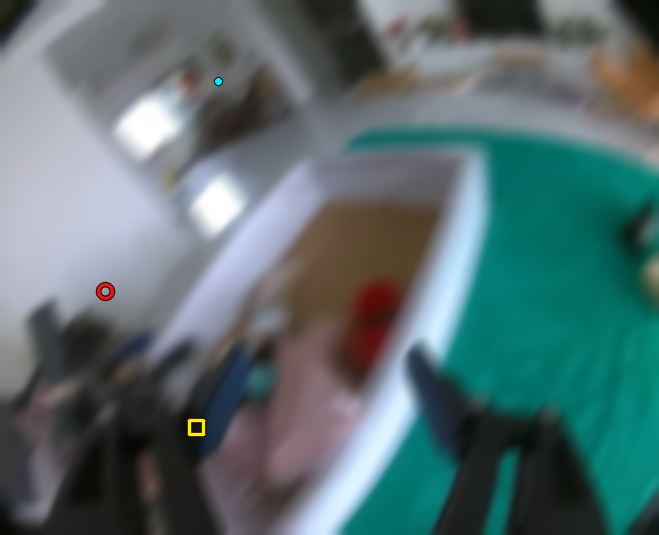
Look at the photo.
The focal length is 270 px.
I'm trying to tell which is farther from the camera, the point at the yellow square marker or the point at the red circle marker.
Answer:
The point at the red circle marker.
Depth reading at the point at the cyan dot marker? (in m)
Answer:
3.75 m.
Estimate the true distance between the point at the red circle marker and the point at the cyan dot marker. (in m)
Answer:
4.20 m.
